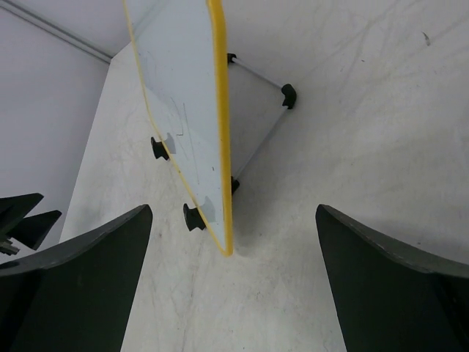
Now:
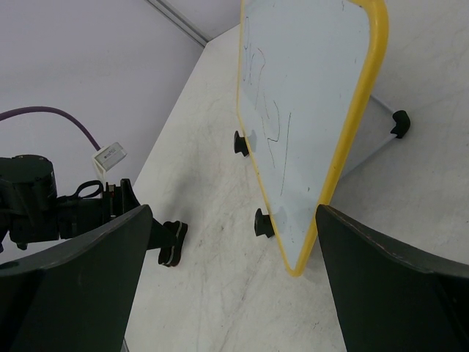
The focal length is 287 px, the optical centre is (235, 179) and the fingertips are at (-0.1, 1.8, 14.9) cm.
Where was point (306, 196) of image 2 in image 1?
[214, 175]
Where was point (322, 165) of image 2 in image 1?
[215, 141]
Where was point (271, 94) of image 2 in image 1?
[168, 92]
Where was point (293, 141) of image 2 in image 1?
[192, 129]
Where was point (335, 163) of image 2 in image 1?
[220, 136]
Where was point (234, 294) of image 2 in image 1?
[183, 294]
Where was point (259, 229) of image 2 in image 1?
[190, 223]
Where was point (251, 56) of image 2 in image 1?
[145, 61]
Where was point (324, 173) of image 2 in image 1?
[218, 148]
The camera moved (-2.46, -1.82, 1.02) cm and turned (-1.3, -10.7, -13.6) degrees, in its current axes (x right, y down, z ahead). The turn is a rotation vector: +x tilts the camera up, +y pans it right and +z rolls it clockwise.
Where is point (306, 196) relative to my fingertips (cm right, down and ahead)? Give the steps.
In image 1: (214, 175)
Lens distortion: small
With the camera's turn undone = (214, 175) rotated by (1.3, 10.7, 13.6) degrees = (270, 170)
Disparity in x = 270 − 306 = -36 px
Pixels from centre = 270 − 235 = 35 px
Depth = (focal length × move right − pixels from centre × move ahead) ÷ disparity = (287 × (-2.46) − 35 × 1.02) ÷ (-36) = (-706.02 − 35.7) ÷ (-36) = -741.72 ÷ (-36) = 20.6 cm
Right of the camera = (x − centre x) × depth ÷ focal length = (306 − 235) × 20.6 ÷ 287 = 5.1 cm
Down from the camera = (y − centre y) × depth ÷ focal length = (196 − 179) × 20.6 ÷ 287 = 1.2 cm
From the fingertips = (right, down, depth) − fingertips = (5.1, 1.2, 20.6) − (-0.1, 1.8, 14.9) = (5.2, -0.6, 5.7) cm
Would the fingertips close on that exact spot? no
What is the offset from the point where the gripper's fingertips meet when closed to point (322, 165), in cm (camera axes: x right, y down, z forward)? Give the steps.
In image 1: (215, 141)
Lens distortion: small
With the camera's turn undone = (215, 141) rotated by (1.3, 10.7, 13.6) degrees = (279, 137)
Disparity in x = 279 − 322 = -43 px
Pixels from centre = 279 − 235 = 44 px
Depth = (focal length × move right − pixels from centre × move ahead) ÷ disparity = (287 × (-2.46) − 44 × 1.02) ÷ (-43) = (-706.02 − 44.88) ÷ (-43) = -750.9 ÷ (-43) = 17.5 cm
Right of the camera = (x − centre x) × depth ÷ focal length = (322 − 235) × 17.5 ÷ 287 = 5.3 cm
Down from the camera = (y − centre y) × depth ÷ focal length = (165 − 179) × 17.5 ÷ 287 = -0.9 cm
From the fingertips = (right, down, depth) − fingertips = (5.3, -0.9, 17.5) − (-0.1, 1.8, 14.9) = (5.4, -2.7, 2.6) cm
Would the fingertips close on that exact spot? no
